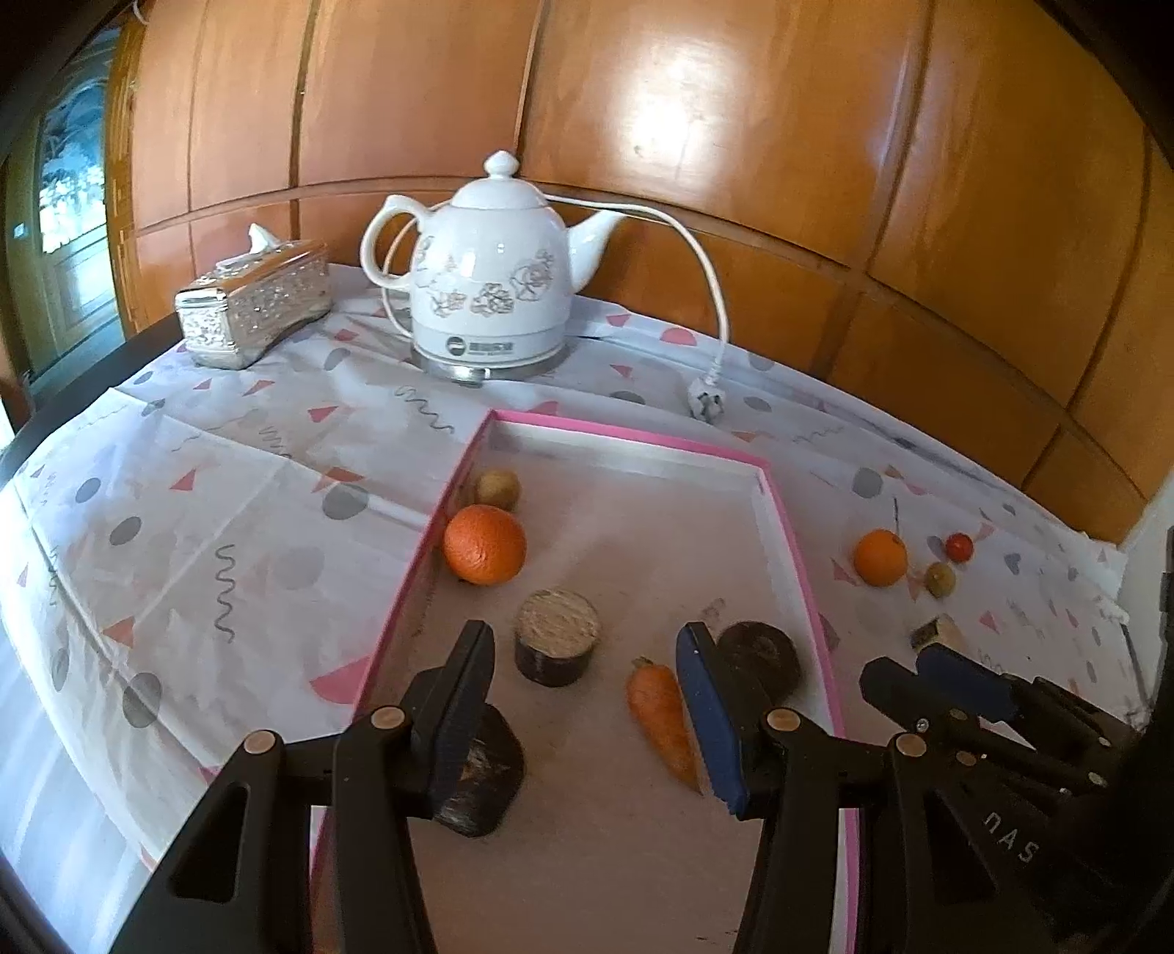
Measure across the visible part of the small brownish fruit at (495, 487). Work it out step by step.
Real span ~ 2.5 cm
Endpoints: (474, 482), (519, 493)
Apparent span = sqrt((519 - 474)**2 + (493 - 482)**2) = 46 px
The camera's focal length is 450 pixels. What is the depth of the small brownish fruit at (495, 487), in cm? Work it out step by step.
Distance from the camera = focal length * real span / apparent span = 450 * 2.5 / 46 = 24.5 cm
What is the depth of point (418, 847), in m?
0.121
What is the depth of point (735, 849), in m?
0.135
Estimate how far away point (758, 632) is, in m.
0.190
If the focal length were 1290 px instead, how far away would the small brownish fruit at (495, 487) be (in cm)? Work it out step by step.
Distance from the camera = focal length * real span / apparent span = 1290 * 2.5 / 46 = 70.1 cm
